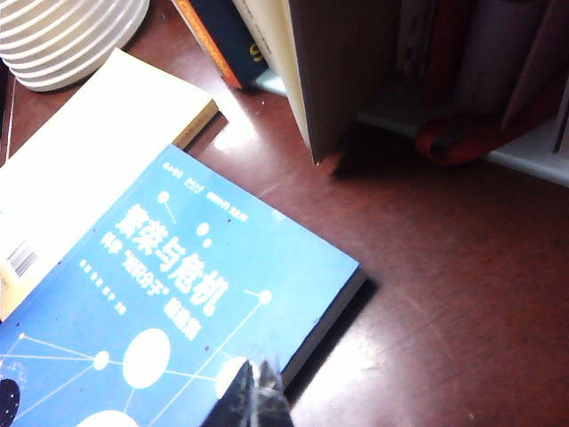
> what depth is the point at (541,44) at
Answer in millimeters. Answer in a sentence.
From the lens, the point at (541,44) is about 162 mm away.
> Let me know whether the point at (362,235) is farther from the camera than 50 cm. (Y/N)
N
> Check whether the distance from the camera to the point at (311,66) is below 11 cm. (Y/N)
N
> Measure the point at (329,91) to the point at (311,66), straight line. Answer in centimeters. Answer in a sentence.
The distance from the point at (329,91) to the point at (311,66) is 2.9 cm.
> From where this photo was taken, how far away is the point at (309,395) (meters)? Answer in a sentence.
The point at (309,395) is at a depth of 0.187 m.
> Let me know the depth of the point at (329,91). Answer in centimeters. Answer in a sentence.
From the lens, the point at (329,91) is about 19.1 cm away.
